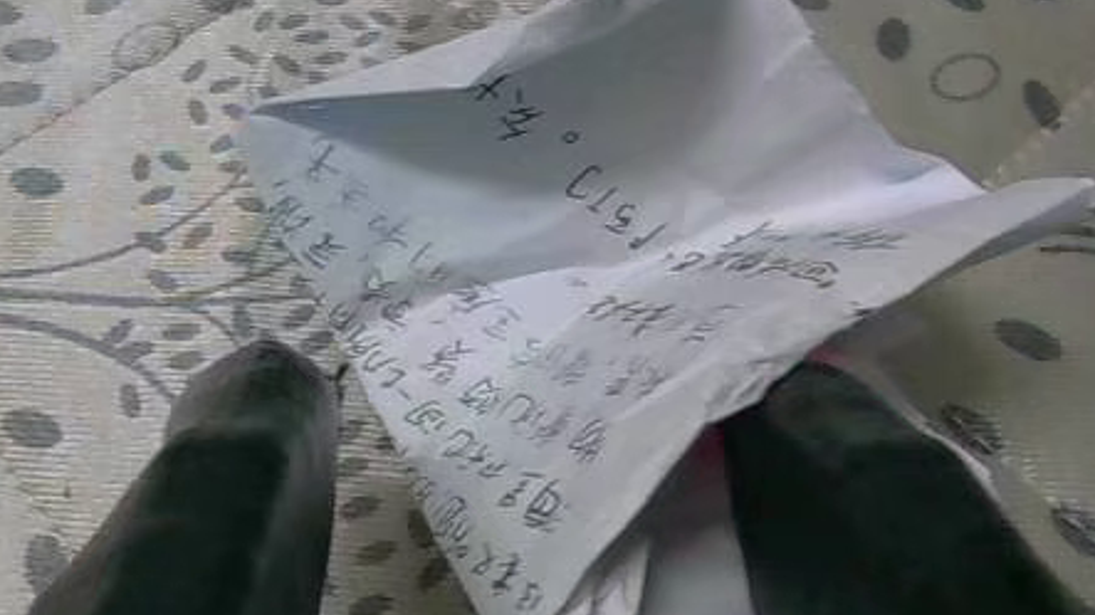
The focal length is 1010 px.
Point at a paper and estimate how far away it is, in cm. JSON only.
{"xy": [577, 223], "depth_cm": 13.0}
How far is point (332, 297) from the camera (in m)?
0.14
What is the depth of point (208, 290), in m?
0.13
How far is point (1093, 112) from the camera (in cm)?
14.2
